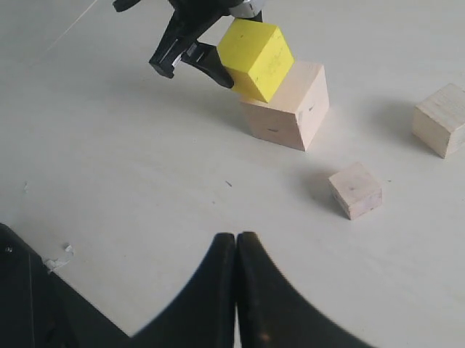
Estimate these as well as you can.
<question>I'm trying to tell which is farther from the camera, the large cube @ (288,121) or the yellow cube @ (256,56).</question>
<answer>That's the large cube.</answer>
